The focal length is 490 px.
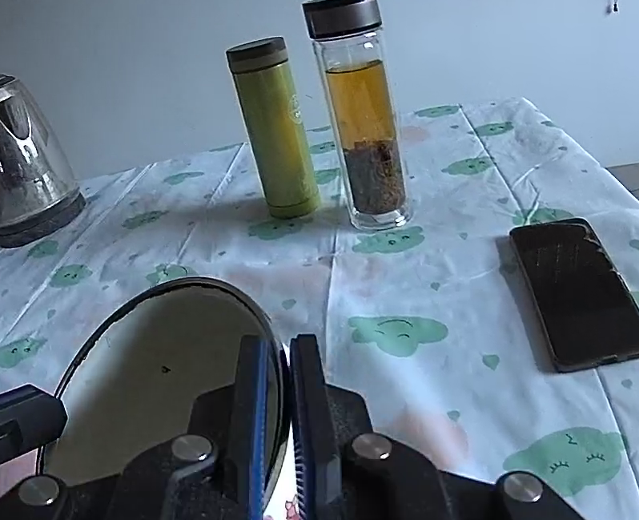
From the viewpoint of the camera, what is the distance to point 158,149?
193.5 centimetres

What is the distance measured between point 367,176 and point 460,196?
4.29 inches

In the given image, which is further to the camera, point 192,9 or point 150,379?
point 192,9

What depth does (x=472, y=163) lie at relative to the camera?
549mm

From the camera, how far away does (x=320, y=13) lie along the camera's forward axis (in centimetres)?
36.6

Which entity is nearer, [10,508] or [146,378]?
[10,508]

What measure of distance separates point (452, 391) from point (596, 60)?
184.7 cm

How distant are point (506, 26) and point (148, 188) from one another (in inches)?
58.96

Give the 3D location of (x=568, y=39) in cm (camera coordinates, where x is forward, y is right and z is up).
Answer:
(156.7, 97.4, 80.7)

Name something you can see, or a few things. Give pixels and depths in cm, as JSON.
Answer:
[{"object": "dark phone", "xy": [576, 296], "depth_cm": 32.1}]

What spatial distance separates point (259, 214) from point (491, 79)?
1.489 m

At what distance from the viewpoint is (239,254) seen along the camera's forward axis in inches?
18.84

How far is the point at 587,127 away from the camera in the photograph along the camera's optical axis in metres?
1.734

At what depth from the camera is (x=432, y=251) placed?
0.417 m

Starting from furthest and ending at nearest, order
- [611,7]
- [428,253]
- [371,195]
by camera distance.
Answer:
[611,7]
[371,195]
[428,253]

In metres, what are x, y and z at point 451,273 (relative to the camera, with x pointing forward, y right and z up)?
(0.389, 0.107, -0.012)

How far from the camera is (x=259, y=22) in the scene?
1629mm

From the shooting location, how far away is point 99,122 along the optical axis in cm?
188.0
